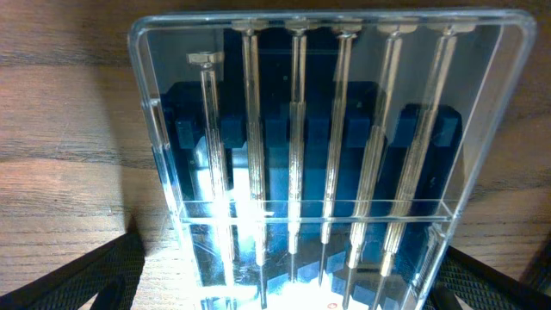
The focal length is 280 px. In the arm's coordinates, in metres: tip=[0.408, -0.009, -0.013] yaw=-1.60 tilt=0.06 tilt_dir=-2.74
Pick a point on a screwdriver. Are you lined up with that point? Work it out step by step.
Screwdriver: at (372, 159)
Spot straight below the gripper: (272, 248)
Gap right in the image ≈ 0.026 m
Gap up in the image ≈ 0.041 m
Image right, in the arm's axes = (cos(yaw), sin(yaw)) = (cos(-1.60), sin(-1.60)) = (-0.029, -1.000)
Image up, in the arm's axes = (-sin(yaw), cos(yaw)) = (1.000, -0.029)
Move = gap right * image right + gap up * image up = 0.026 * (-0.029, -1.000) + 0.041 * (1.000, -0.029) = (0.040, -0.027) m
Target = tip + move = (0.408, -0.009) + (0.040, -0.027) = (0.448, -0.036) m
Distance to move = sqrt(0.040^2 + (-0.027)^2) = 0.048 m
Lined up (within 0.02 m)? 0.048 >= 0.02, so no
